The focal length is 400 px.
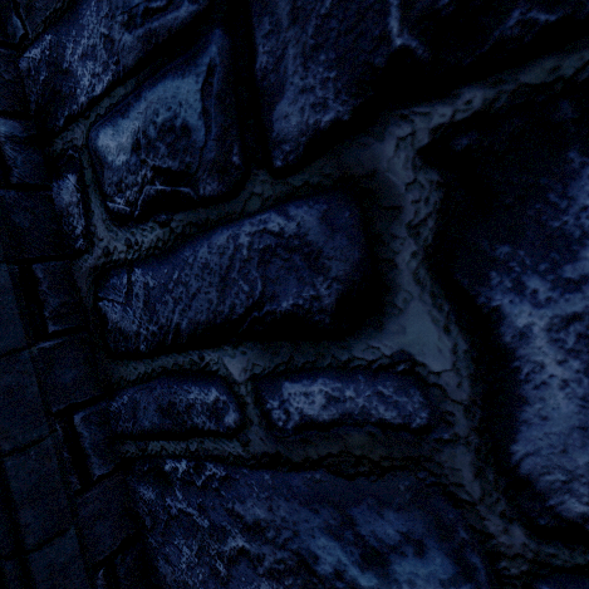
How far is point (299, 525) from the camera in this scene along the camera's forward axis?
2.48 ft

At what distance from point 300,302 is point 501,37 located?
0.43 meters

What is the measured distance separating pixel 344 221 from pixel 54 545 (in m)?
0.82

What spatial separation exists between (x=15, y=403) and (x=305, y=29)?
2.73ft

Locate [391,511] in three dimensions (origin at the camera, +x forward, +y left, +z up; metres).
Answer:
(0.65, -0.15, -0.34)

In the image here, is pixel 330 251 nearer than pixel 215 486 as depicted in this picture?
Yes

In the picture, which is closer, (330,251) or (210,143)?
(330,251)

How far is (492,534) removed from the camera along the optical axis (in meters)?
0.58

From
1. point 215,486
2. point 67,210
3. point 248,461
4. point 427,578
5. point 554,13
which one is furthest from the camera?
point 67,210

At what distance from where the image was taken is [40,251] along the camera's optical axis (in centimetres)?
95

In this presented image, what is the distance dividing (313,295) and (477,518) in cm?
38

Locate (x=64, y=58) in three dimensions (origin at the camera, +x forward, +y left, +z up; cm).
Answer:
(88, 54, 55)

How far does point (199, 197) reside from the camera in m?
0.74

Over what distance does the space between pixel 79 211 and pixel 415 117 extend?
31.7 inches

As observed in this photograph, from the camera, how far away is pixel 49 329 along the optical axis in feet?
3.09

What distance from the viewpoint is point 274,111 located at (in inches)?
24.8

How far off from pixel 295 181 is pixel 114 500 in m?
0.92

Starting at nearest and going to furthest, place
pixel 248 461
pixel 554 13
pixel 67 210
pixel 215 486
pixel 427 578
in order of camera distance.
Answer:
pixel 554 13 < pixel 427 578 < pixel 248 461 < pixel 215 486 < pixel 67 210

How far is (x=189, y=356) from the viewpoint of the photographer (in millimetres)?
833

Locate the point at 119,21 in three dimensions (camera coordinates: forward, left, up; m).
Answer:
(0.77, 0.35, 0.55)

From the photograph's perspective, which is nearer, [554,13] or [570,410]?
[554,13]

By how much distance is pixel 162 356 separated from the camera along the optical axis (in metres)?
0.88

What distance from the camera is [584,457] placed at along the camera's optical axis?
51cm
